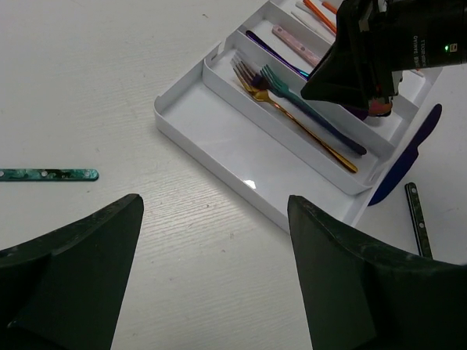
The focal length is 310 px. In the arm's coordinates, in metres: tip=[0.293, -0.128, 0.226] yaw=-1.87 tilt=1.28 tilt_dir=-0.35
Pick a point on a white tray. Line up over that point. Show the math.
White tray: at (257, 152)
Spot straight below the gripper: (189, 254)
Offset right in the image ≈ 0.082 m
Offset up in the image ≈ 0.128 m
Image right, in the arm's axes = (cos(yaw), sin(yaw)) = (cos(-1.87), sin(-1.87)) = (-0.295, -0.956)
Image up, in the arm's axes = (-sin(yaw), cos(yaw)) = (0.956, -0.295)
Move = offset right × image right + offset up × image up = 0.082 × (-0.295, -0.956) + 0.128 × (0.956, -0.295) = (0.098, -0.116) m
New position = tip + move = (0.293, -0.128) + (0.098, -0.116) = (0.391, -0.244) m
Distance to move = √(0.098² + (-0.116)²) = 0.152 m
Lined up before moving (within 0.02 m)? 0.152 ≥ 0.02, so no
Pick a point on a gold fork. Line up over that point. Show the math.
Gold fork: at (260, 95)
Spot straight below the gripper: (189, 254)
Offset right in the image ≈ 0.087 m
Offset up in the image ≈ 0.210 m
Image right, in the arm's axes = (cos(yaw), sin(yaw)) = (cos(-1.87), sin(-1.87)) = (-0.295, -0.956)
Image up, in the arm's axes = (-sin(yaw), cos(yaw)) = (0.956, -0.295)
Move = offset right × image right + offset up × image up = 0.087 × (-0.295, -0.956) + 0.210 × (0.956, -0.295) = (0.175, -0.145) m
New position = tip + move = (0.293, -0.128) + (0.175, -0.145) = (0.468, -0.273) m
Distance to move = √(0.175² + (-0.145)²) = 0.227 m
Lined up before moving (within 0.02 m)? 0.227 ≥ 0.02, so no
